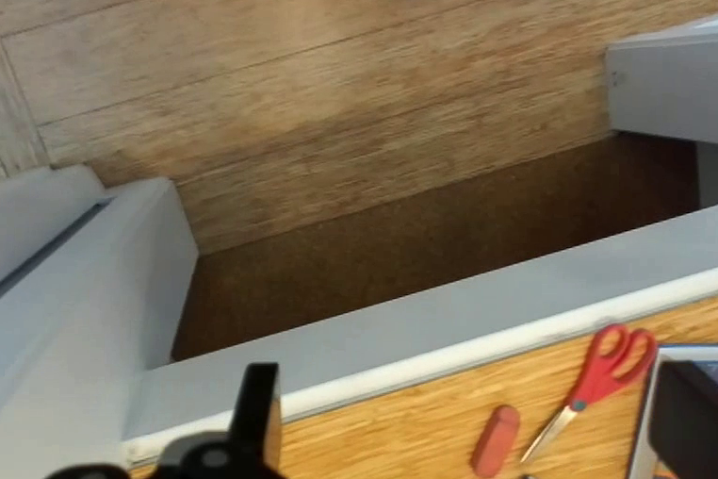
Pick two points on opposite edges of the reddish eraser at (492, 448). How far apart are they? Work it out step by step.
Actual size ≈ 6.0 cm
Opposite edges: (478, 477), (513, 407)
Size in the image = √((513 − 478)² + (477 − 407)²) = 78 px
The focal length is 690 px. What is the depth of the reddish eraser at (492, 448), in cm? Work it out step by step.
Distance = focal length × actual size ÷ size in the image = 690 × 6.0 ÷ 78 = 53.1 cm
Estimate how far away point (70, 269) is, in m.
0.597
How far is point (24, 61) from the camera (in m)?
1.080
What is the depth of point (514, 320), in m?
0.536
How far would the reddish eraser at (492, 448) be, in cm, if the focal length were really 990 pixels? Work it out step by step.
Distance = focal length × actual size ÷ size in the image = 990 × 6.0 ÷ 78 = 76.2 cm
